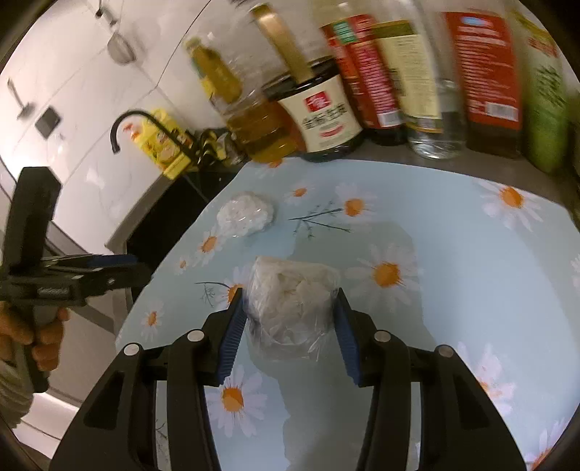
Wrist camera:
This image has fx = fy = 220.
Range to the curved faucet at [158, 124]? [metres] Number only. 0.498
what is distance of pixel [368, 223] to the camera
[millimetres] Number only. 176
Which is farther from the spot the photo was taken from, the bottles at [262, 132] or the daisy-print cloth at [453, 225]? bottles
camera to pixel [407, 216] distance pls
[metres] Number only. 0.159
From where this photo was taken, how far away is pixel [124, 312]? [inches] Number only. 12.4
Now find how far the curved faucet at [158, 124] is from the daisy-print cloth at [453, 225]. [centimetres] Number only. 69.6
